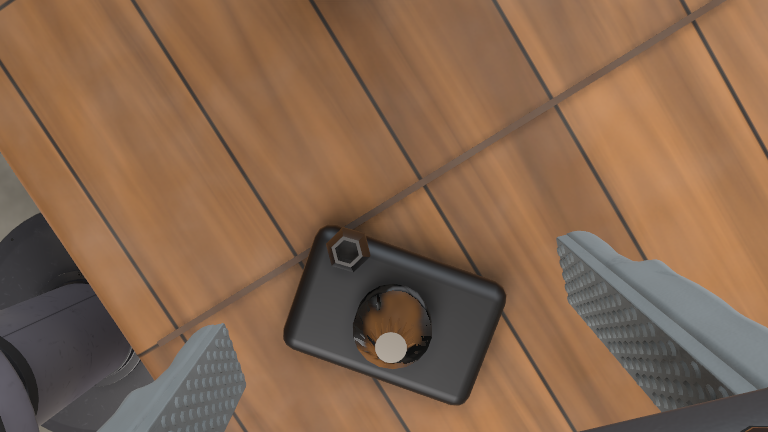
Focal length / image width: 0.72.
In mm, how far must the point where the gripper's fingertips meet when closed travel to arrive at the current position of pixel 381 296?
119

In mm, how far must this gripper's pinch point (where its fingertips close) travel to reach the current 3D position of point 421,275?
138

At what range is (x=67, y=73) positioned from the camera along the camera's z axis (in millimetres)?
337

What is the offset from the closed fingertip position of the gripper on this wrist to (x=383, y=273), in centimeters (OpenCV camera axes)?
(-0.4, 0.1, 13.7)

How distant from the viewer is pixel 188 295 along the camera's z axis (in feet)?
1.146

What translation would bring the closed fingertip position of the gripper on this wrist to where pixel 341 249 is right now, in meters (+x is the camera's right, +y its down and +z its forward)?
(-0.028, -0.013, 0.137)

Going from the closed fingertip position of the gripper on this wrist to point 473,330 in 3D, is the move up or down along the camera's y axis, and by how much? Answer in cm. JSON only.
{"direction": "down", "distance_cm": 3.4}

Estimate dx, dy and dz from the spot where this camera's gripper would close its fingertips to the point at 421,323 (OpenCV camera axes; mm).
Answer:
(16, 25, 114)

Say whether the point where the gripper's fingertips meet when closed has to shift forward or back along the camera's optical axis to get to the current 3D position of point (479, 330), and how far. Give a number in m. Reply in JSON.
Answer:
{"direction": "forward", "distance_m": 0.139}

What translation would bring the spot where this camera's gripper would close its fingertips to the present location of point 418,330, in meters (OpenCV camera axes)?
(0.014, 0.028, 0.110)

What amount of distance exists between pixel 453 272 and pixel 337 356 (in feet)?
0.276

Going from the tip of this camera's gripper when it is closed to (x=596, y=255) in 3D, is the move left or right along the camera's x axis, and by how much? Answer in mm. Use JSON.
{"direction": "right", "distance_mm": 54}

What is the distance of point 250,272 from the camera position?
34.6cm

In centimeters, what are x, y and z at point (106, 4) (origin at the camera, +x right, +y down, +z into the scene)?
(-16.5, -12.6, 33.1)

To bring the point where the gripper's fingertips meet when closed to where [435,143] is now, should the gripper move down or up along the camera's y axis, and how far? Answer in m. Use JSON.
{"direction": "up", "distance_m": 0.075}

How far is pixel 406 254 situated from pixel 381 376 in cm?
7.4

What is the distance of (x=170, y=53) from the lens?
13.10 inches

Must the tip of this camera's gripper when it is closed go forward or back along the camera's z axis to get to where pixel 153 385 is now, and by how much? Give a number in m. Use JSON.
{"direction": "back", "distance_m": 0.037}

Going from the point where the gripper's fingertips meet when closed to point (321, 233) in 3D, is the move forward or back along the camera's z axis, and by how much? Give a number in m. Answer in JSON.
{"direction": "forward", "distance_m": 0.140}

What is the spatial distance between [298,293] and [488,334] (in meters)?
0.114
